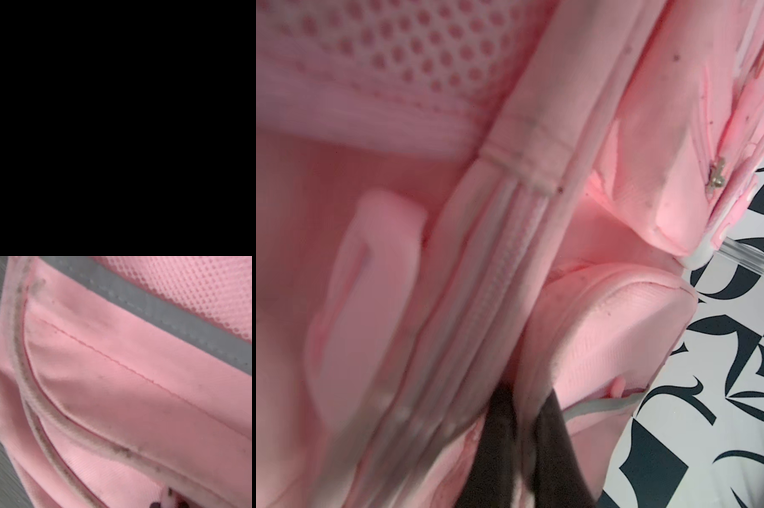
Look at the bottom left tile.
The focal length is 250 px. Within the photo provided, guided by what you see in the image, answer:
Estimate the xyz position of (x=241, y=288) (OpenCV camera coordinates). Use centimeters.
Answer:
(3.2, -2.4, 6.3)

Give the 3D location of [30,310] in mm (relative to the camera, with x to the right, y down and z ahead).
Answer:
(-32, -23, 92)

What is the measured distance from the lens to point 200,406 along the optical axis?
85mm

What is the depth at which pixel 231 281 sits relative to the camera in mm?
64

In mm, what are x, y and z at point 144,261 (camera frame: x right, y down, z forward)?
(6, -33, 72)

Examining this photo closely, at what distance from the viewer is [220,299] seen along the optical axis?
6.6cm

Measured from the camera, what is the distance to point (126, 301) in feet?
0.249

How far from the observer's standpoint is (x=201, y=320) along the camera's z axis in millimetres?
70

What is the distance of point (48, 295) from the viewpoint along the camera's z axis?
0.085 m

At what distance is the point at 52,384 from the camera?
0.336 ft

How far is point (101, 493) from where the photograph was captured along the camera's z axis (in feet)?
0.366

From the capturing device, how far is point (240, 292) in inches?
2.50
